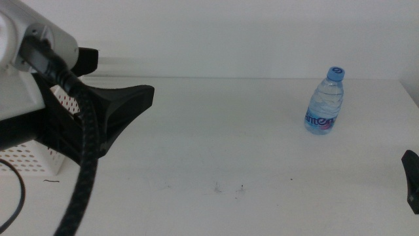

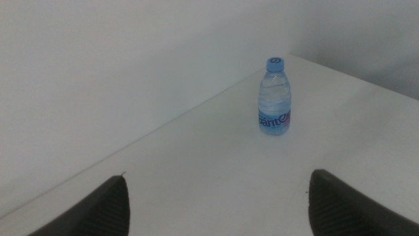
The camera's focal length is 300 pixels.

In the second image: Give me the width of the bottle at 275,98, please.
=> 0.060 meters.
